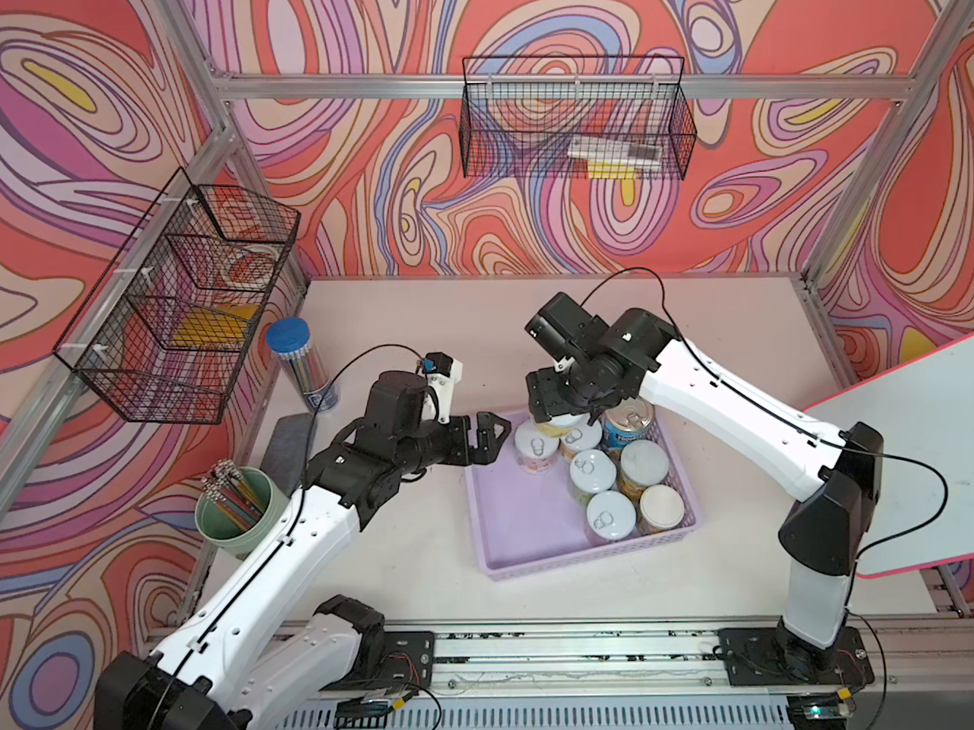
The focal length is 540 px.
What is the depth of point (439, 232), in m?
1.168
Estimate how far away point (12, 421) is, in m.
0.572
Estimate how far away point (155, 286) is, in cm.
73.9
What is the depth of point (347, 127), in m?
0.985
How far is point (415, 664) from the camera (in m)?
0.741
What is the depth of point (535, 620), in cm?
80.8
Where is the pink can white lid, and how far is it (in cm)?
(610, 515), 82.7 cm
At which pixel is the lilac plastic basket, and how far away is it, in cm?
(535, 523), 87.4 cm
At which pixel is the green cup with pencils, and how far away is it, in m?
(226, 483), 0.740 m
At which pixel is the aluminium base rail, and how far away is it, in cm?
(636, 686), 74.3 cm
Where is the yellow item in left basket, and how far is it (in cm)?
(226, 326), 72.8 cm
